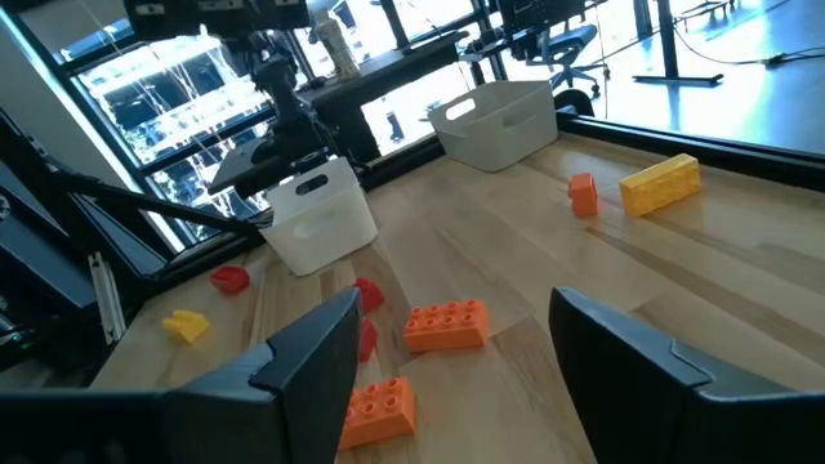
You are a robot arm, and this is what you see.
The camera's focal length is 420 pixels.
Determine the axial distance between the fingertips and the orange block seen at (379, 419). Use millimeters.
Moving straight along its axis, the tool tip reaches the level of the orange block seen at (379, 419) after 115 millimeters.
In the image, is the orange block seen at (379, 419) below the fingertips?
Yes.
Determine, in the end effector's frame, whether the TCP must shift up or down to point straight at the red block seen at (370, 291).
To aim directly at the red block seen at (370, 291), the end effector must shift, in its own frame, down.
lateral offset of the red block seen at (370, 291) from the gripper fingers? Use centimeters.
The side-to-side move that centers the gripper on the red block seen at (370, 291) is 6.0 centimeters left.
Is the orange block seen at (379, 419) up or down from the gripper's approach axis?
For pointing at the orange block seen at (379, 419), the required vertical shift in the gripper frame is down.
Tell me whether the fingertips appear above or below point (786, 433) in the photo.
In the photo, the fingertips are above point (786, 433).
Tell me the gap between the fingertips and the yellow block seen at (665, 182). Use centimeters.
The yellow block seen at (665, 182) is located 33.7 centimeters from the end effector's fingertips.
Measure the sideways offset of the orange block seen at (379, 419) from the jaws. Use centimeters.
I need to move sideways to line up with the orange block seen at (379, 419), and the move is 3.7 centimeters left.
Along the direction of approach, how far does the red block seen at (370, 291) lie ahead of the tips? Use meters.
The forward offset of the red block seen at (370, 291) from the gripper's fingertips along the gripper's pointing direction is 0.276 meters.
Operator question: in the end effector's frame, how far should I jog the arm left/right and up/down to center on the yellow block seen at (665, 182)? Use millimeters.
In gripper coordinates, pointing the fingers straight at the yellow block seen at (665, 182) calls for a shift of 207 millimeters right and 31 millimeters down.
